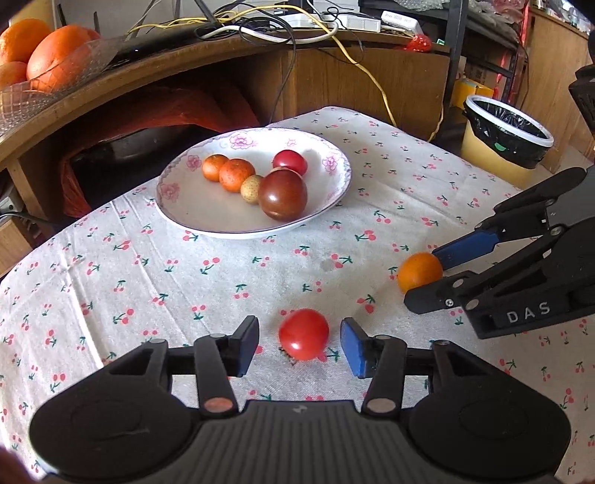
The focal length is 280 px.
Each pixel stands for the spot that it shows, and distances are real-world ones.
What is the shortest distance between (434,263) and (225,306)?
0.144 metres

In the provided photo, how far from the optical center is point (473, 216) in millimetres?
240

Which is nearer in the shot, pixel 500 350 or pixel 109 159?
pixel 500 350

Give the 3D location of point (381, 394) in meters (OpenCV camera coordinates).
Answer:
(0.022, 0.036, 0.065)

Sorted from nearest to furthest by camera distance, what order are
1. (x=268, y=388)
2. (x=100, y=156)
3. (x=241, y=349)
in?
1. (x=241, y=349)
2. (x=268, y=388)
3. (x=100, y=156)

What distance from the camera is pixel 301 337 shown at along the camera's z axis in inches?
5.48

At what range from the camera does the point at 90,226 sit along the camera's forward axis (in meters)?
0.227

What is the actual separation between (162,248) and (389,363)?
0.200 meters

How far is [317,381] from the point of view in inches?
5.78

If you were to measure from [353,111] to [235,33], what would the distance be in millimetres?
221

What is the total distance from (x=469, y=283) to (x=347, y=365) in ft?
0.271

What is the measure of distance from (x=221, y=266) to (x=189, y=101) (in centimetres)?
28.8

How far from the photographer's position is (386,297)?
18.6 centimetres

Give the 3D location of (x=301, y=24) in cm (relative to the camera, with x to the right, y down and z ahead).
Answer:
(0.4, -44.5, 39.0)

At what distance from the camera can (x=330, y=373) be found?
0.491 ft

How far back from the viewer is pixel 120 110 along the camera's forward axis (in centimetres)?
31.0

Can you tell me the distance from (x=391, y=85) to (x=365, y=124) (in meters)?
0.166

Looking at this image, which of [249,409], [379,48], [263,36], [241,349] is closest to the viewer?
[249,409]

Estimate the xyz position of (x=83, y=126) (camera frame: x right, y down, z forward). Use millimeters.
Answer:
(-326, -198, 288)

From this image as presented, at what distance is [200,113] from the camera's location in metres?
0.342

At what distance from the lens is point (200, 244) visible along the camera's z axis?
0.717 ft

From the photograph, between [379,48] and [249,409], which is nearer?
[249,409]

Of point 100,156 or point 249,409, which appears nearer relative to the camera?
point 249,409
